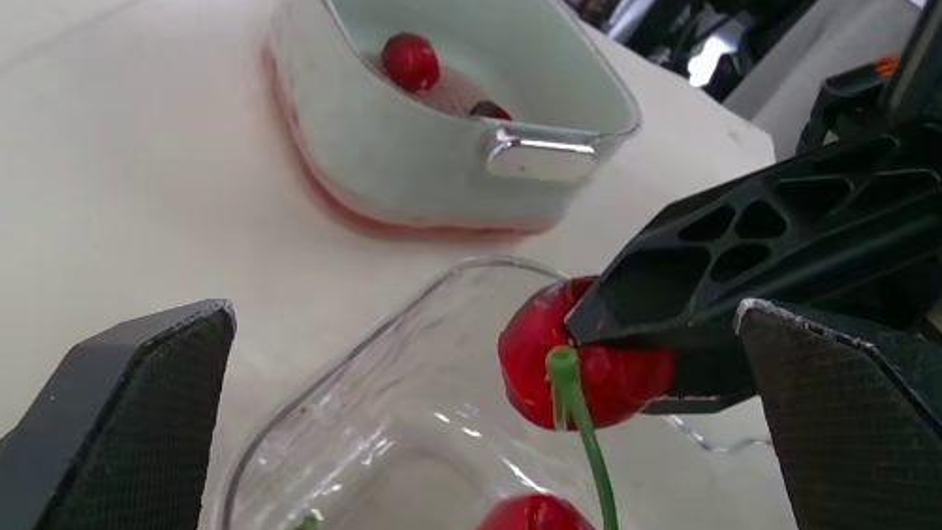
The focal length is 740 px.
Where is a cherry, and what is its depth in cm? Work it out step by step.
Position in the image: (408, 57)
Edge pixels: (397, 34), (424, 88)
Apparent span = √((424 − 397)² + (88 − 34)²) = 60 px
Physical span ≈ 3.0 cm
Depth = focal length × physical span ÷ apparent span = 740 × 3.0 ÷ 60 = 37.0 cm
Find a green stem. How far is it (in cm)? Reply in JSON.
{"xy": [563, 367], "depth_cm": 11.4}
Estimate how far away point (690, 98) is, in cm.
59.5
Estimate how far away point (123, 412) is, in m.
0.066
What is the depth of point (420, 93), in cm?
37.8
